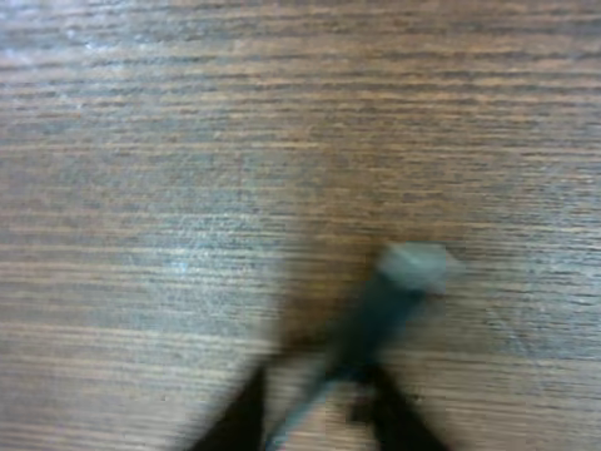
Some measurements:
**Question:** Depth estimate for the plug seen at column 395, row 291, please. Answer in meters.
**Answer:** 0.084 m

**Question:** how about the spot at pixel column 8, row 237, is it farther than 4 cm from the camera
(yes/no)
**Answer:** Yes

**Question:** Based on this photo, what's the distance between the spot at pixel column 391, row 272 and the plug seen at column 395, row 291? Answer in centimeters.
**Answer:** 0.5 cm

